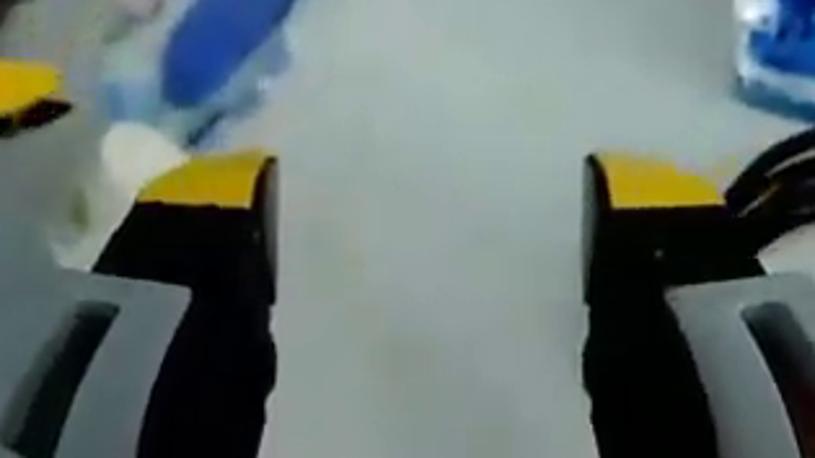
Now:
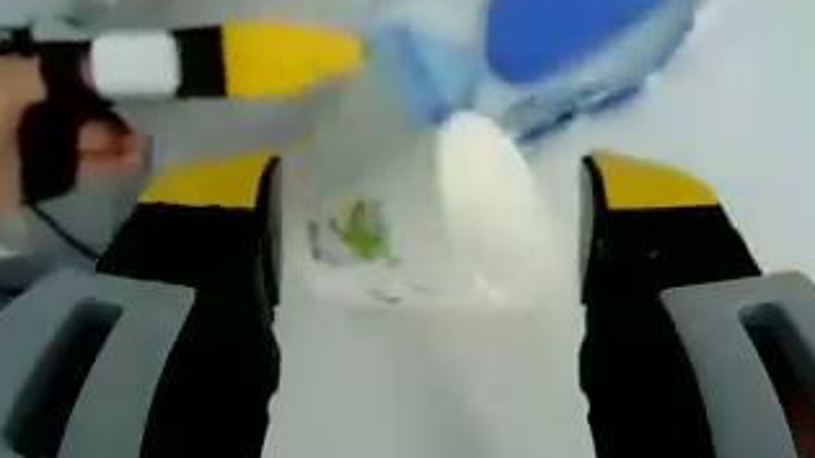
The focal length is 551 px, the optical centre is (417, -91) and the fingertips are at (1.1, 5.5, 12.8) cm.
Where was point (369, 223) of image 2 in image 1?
[80, 207]
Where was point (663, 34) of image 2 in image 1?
[275, 51]
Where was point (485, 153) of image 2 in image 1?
[147, 152]
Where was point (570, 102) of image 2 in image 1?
[215, 110]
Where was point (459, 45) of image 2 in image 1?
[147, 87]
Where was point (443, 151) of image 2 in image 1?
[110, 149]
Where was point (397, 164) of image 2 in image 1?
[88, 165]
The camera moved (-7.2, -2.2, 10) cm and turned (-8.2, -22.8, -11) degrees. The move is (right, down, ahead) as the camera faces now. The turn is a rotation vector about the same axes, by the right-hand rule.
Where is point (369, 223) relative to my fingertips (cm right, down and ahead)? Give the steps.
Match in image 1: (80, 207)
Lens distortion: too large to triangulate
Depth by eye ≈ 16.3 cm
Right of the camera ≈ -1.6 cm
Down from the camera ≈ 10.6 cm
From the fingertips = (right, down, depth) - fingertips = (-1.6, 10.6, 16.3) - (1.1, 5.5, 12.8) = (-2.7, 5.1, 3.5) cm
If I closed now, would that point be between the fingertips? no
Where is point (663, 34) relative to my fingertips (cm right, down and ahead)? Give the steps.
Match in image 1: (275, 51)
Lens distortion: too large to triangulate
Depth by eye ≈ 20.9 cm
Right of the camera ≈ 10.2 cm
Down from the camera ≈ 5.2 cm
From the fingertips = (right, down, depth) - fingertips = (10.2, 5.2, 20.9) - (1.1, 5.5, 12.8) = (9.1, -0.3, 8.1) cm
If I closed now, would that point be between the fingertips? no
